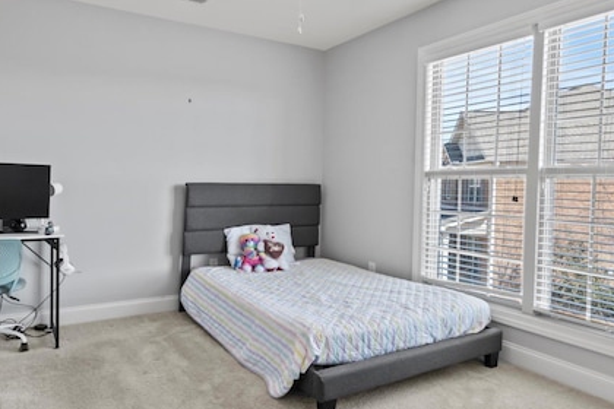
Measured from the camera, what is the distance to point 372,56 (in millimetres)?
4228

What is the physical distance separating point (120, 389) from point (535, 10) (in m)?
3.47

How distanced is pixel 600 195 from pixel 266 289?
2167 mm

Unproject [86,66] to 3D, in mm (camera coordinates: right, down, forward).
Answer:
(-1836, -1152, 3428)

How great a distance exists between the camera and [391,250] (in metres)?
4.09

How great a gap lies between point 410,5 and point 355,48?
0.87 m

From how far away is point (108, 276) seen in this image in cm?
363

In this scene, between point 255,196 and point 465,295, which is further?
point 255,196

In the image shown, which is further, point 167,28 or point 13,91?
point 167,28

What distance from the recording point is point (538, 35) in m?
3.02

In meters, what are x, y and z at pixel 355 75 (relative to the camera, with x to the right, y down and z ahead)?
(0.47, -1.29, 4.43)

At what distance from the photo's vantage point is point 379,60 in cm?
415

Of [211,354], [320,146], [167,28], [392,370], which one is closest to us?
[392,370]

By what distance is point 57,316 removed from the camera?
285 centimetres

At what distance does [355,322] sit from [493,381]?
103 centimetres

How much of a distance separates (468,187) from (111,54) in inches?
122

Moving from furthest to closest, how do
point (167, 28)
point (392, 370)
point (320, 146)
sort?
point (320, 146) > point (167, 28) > point (392, 370)

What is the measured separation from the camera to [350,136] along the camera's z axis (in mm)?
4519

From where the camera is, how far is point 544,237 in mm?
3044

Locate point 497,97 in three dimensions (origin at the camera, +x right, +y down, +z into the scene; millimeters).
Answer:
(1346, -774, 3311)

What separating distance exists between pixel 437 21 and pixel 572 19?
1.00 meters

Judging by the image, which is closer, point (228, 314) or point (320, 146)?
point (228, 314)

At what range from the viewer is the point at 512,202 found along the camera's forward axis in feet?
10.6
